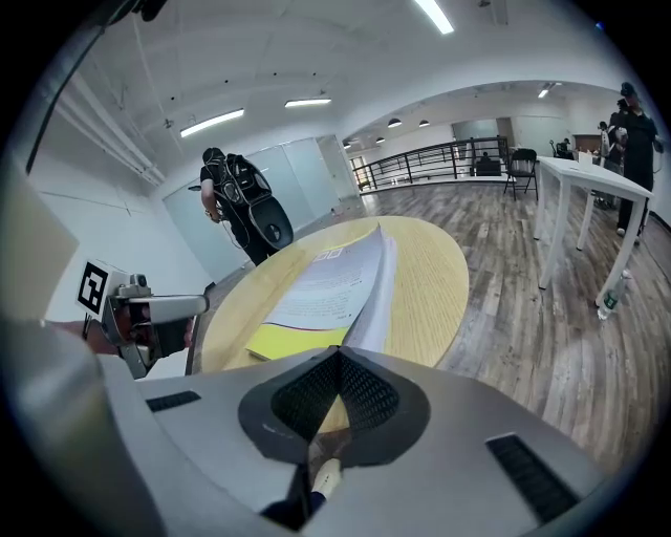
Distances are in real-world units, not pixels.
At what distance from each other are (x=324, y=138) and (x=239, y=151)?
258.5 centimetres

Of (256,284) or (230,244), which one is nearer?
(256,284)

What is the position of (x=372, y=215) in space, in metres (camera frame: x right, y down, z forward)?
(0.614, -1.054, 2.897)

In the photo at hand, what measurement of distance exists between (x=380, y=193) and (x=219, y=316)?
5.001 m

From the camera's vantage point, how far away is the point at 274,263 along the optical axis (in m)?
0.491

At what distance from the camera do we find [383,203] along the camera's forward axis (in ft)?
10.921

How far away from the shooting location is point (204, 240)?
2.930 metres

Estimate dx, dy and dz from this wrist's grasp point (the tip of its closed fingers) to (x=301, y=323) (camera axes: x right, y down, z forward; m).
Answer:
(-0.045, 0.017, 0.096)

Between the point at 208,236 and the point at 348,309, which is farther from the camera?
the point at 208,236

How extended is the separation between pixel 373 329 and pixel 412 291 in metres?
0.078

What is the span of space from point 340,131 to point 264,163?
2.798 metres

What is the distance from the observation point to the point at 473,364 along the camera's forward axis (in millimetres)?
567

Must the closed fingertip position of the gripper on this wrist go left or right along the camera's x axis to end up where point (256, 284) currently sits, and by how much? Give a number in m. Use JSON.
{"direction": "left", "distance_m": 0.225}

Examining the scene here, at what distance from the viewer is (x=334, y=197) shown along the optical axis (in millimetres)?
4765

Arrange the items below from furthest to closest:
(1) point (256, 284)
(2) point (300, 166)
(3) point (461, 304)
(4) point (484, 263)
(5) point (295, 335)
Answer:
(2) point (300, 166)
(4) point (484, 263)
(1) point (256, 284)
(5) point (295, 335)
(3) point (461, 304)

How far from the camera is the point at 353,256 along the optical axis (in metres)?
0.293

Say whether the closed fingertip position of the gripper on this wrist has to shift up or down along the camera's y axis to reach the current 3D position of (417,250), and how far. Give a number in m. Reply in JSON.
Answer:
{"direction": "up", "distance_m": 0.090}

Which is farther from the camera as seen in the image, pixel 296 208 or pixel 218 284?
pixel 296 208

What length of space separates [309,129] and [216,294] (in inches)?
192.65

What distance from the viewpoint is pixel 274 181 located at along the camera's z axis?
3.559m

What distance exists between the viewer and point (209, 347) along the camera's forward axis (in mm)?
246

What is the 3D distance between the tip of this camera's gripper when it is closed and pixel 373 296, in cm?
10.2

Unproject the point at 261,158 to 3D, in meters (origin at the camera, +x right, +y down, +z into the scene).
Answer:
(-1.933, -2.755, 3.199)

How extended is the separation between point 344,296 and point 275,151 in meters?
4.692

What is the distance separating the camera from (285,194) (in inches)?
150.48

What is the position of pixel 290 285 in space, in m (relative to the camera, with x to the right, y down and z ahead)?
(-0.105, 0.031, 0.329)

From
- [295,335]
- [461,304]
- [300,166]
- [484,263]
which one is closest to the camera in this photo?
[461,304]
